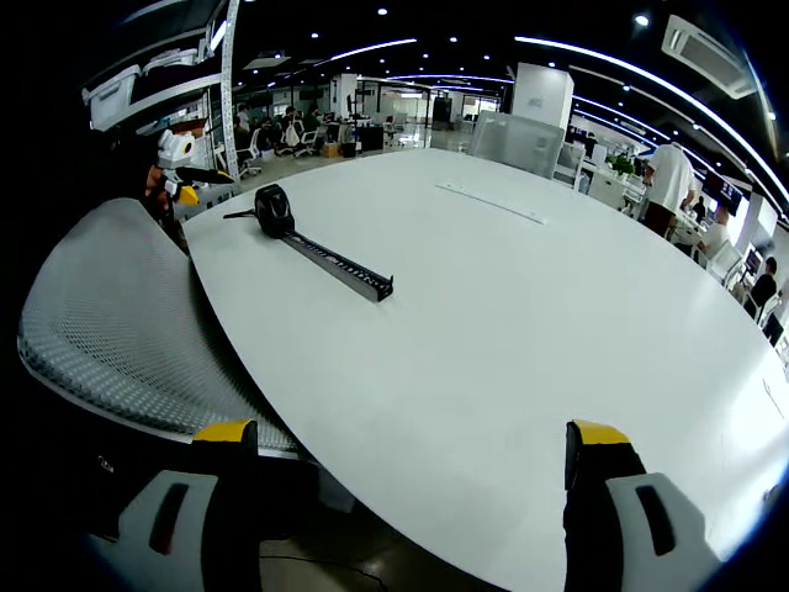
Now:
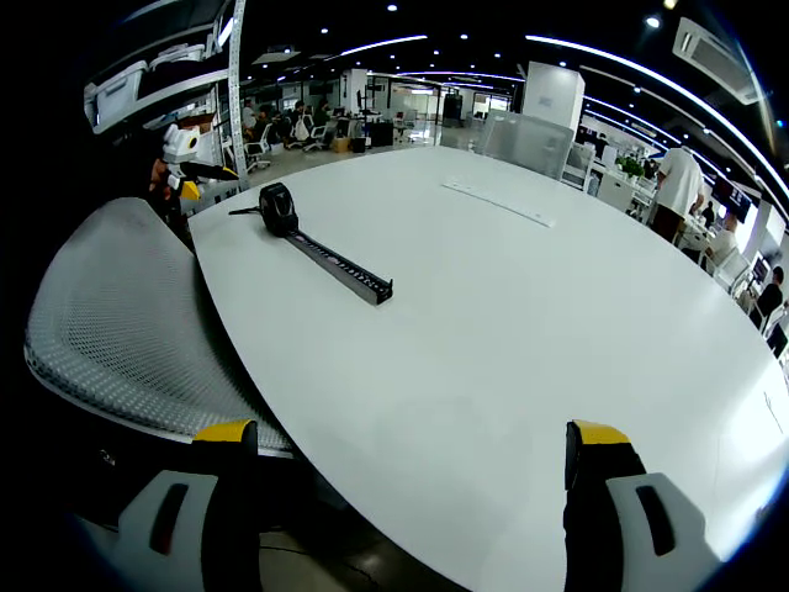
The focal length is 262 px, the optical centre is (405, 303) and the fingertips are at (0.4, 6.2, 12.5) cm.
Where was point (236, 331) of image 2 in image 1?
[235, 331]
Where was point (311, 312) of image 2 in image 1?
[311, 311]
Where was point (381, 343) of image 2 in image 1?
[384, 339]
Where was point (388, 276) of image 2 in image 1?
[388, 273]
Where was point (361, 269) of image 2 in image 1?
[361, 267]
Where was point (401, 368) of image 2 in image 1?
[405, 362]
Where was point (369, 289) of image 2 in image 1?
[369, 286]
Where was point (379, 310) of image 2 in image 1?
[380, 307]
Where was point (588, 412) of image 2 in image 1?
[588, 409]
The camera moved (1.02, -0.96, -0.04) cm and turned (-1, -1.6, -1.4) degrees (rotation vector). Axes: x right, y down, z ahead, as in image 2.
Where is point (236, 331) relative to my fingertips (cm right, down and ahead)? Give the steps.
Match in image 1: (235, 331)
Lens distortion: too large to triangulate
Estimated depth ≈ 26.8 cm
Right of the camera ≈ -20.5 cm
Down from the camera ≈ 3.4 cm
From the fingertips = (right, down, depth) − fingertips = (-20.5, 3.4, 26.8) − (0.4, 6.2, 12.5) = (-20.9, -2.8, 14.3) cm
Between the fingers? no
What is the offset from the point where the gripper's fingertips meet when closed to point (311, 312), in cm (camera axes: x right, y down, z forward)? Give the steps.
Match in image 1: (311, 311)
Lens distortion: small
Without the rotation = (311, 311) rotated by (1, 1.6, 1.4) degrees = (319, 304)
Parallax in x = 319 − 311 = 8 px, too small to triangulate
Estimated depth ≈ 29.6 cm
Right of the camera ≈ -11.1 cm
Down from the camera ≈ 1.1 cm
From the fingertips = (right, down, depth) − fingertips = (-11.1, 1.1, 29.6) − (0.4, 6.2, 12.5) = (-11.5, -5.1, 17.1) cm
Between the fingers? no
